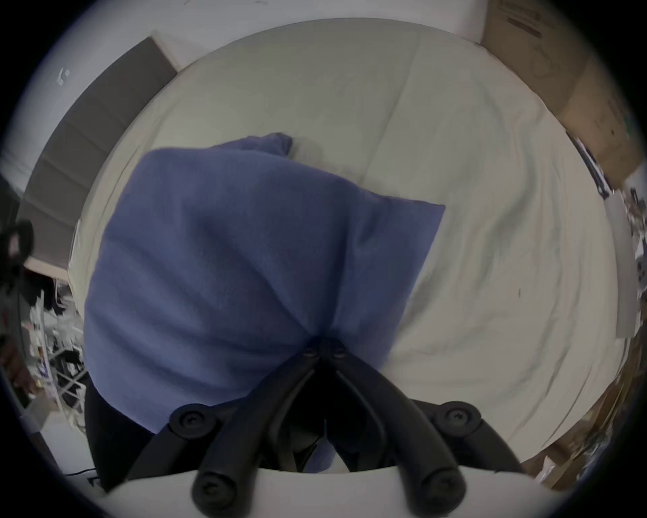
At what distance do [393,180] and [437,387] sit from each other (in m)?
0.123

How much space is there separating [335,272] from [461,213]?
0.085 m

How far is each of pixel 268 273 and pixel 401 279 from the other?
2.76 inches

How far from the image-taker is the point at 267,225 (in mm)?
98

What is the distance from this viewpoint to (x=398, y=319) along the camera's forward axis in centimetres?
9.3

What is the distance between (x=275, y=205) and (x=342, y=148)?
2.50 inches

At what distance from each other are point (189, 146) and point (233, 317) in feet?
0.630

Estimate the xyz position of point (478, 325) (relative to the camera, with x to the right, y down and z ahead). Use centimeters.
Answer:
(8.6, 3.7, 8.0)

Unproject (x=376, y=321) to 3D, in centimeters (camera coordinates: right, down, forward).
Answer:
(2.8, 3.3, 9.5)

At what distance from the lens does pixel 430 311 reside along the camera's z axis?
0.288ft

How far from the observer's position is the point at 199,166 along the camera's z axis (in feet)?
0.315

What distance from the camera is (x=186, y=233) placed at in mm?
97

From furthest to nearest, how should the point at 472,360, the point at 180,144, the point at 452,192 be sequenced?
the point at 180,144, the point at 452,192, the point at 472,360

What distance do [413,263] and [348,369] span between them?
6.1 centimetres

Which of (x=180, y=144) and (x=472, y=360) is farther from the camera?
(x=180, y=144)

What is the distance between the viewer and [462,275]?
0.087 metres

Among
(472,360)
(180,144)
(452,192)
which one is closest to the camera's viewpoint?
(472,360)

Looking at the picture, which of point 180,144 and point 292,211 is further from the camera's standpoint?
point 180,144

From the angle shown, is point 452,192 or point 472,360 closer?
point 472,360

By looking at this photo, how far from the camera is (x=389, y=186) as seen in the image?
105mm

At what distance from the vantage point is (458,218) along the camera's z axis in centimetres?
9.4

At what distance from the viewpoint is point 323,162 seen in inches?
4.55

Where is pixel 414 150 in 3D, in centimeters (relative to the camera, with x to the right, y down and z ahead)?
(6.3, -7.4, 10.8)
